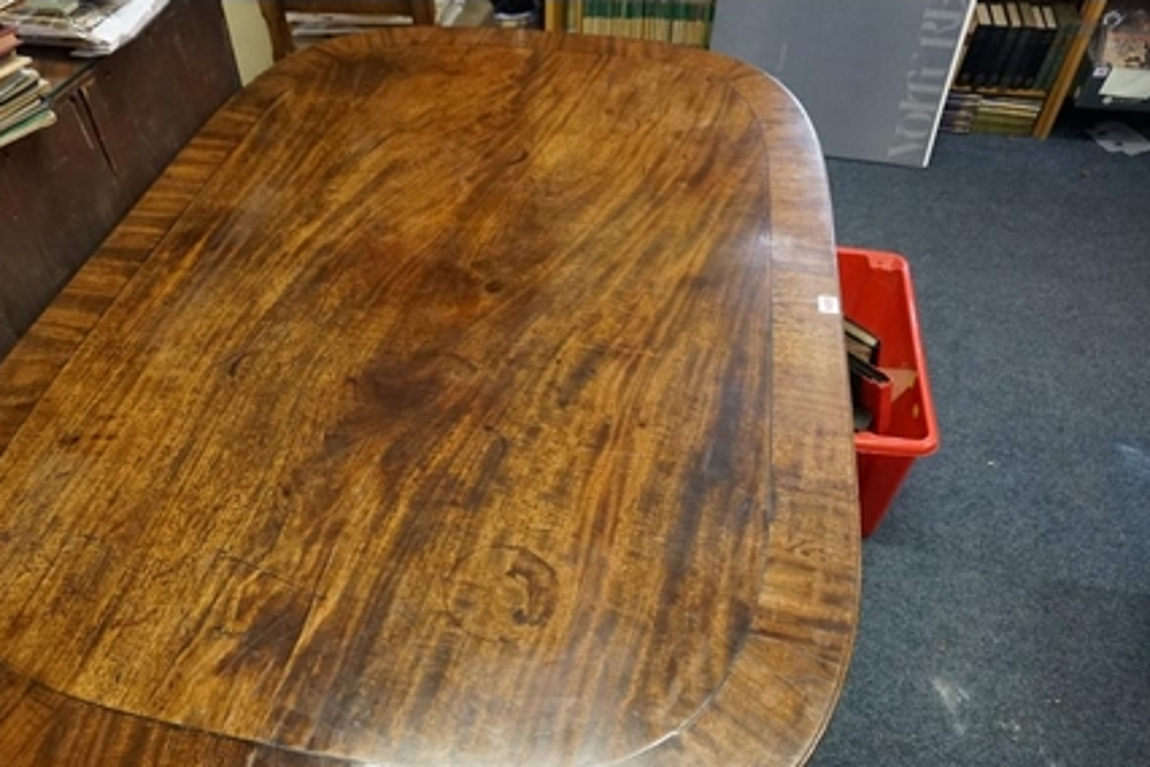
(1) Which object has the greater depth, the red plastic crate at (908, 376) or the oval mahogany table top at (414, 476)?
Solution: The red plastic crate
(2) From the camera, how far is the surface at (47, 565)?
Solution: Approx. 110.3 cm
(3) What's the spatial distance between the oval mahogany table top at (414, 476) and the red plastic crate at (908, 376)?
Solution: Approx. 119.3 cm
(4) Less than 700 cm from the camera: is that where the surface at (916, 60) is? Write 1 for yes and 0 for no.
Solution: 1
